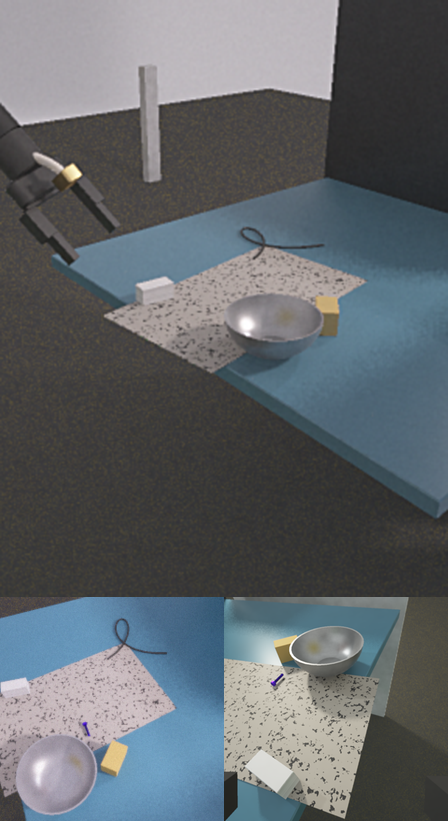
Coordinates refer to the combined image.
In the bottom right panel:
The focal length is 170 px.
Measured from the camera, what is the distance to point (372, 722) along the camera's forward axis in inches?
42.76

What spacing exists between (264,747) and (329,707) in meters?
0.13

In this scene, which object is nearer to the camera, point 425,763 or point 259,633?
point 259,633

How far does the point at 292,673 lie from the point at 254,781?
241 mm

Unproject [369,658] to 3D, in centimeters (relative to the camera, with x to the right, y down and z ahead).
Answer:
(7.9, -12.1, 39.8)

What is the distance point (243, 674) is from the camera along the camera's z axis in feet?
1.32

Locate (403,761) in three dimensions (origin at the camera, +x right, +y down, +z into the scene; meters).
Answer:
(0.365, 0.287, 0.904)

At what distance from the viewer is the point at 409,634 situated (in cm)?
175.4

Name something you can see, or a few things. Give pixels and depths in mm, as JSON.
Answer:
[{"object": "bowl", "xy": [327, 650], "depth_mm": 413}, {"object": "block", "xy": [273, 773], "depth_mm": 205}, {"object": "bolt", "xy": [276, 680], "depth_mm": 363}]

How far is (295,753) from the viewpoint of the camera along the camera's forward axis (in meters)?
0.26

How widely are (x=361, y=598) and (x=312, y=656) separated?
0.42 metres

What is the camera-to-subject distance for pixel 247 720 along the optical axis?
1.005 feet

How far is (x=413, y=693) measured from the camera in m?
1.22

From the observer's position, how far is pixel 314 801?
0.21 m

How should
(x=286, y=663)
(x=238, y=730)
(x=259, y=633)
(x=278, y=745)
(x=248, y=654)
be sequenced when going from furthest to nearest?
(x=259, y=633) → (x=248, y=654) → (x=286, y=663) → (x=238, y=730) → (x=278, y=745)

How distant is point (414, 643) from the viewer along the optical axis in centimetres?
163.6

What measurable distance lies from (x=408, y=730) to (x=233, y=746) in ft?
3.20

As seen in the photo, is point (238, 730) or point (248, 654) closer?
point (238, 730)
